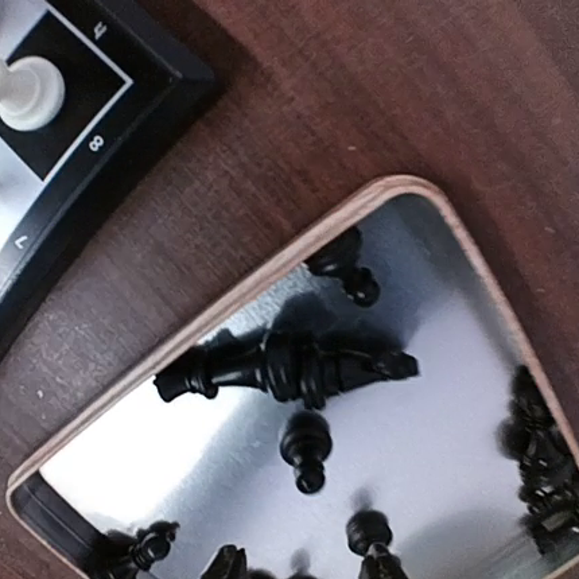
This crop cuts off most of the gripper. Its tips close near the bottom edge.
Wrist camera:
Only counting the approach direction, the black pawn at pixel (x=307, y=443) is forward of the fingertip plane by 4 cm.
